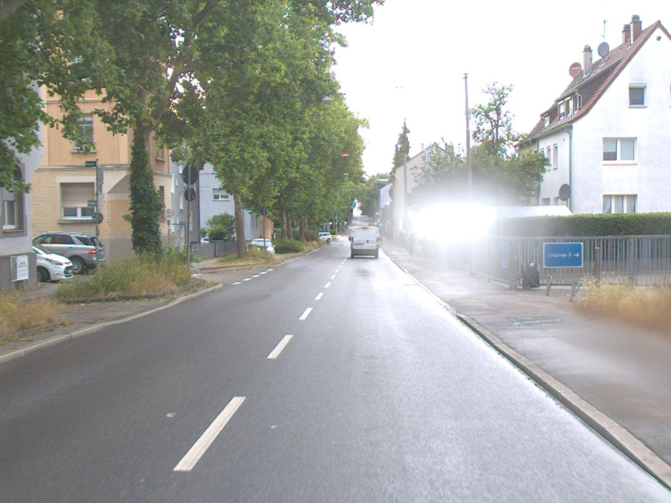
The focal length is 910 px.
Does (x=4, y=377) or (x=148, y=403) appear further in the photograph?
(x=4, y=377)

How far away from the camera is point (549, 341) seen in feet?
43.3

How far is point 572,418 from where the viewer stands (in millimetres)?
8104

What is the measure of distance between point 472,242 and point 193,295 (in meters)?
16.6

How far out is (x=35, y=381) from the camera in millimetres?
10310

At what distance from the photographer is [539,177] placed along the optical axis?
4883cm

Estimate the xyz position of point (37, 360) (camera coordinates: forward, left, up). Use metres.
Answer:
(12.08, 3.85, -1.34)

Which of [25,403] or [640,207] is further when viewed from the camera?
[640,207]

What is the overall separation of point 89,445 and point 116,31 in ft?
56.3

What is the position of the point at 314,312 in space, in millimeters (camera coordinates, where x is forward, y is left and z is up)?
(19691, 452, -1251)

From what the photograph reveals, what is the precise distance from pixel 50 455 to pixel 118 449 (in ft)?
1.59

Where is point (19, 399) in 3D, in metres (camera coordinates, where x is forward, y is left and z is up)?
(9.15, 3.09, -1.38)

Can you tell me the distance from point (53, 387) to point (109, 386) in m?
0.56

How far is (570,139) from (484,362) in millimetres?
38420

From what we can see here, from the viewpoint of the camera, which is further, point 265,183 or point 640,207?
point 265,183

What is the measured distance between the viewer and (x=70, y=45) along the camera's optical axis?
19.9 metres

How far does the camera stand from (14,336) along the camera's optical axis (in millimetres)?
13314

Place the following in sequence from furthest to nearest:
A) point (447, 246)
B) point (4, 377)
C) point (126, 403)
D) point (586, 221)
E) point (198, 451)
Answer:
point (447, 246)
point (586, 221)
point (4, 377)
point (126, 403)
point (198, 451)

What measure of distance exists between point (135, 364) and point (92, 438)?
437cm

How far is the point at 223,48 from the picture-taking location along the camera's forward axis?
29.4 meters

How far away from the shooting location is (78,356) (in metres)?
12.5

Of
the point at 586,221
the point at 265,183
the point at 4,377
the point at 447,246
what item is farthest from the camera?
the point at 265,183

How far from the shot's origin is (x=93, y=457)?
22.3 ft
